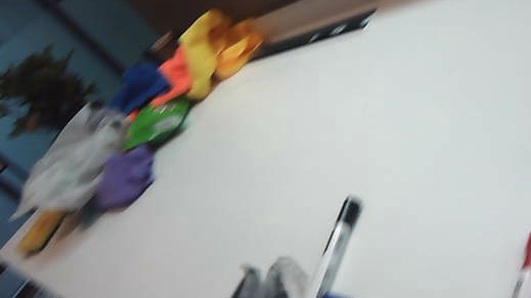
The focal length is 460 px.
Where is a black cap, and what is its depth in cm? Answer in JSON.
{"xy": [351, 207], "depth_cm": 45.3}
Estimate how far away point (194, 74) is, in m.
1.021
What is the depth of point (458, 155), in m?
0.432
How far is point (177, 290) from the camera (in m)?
0.544
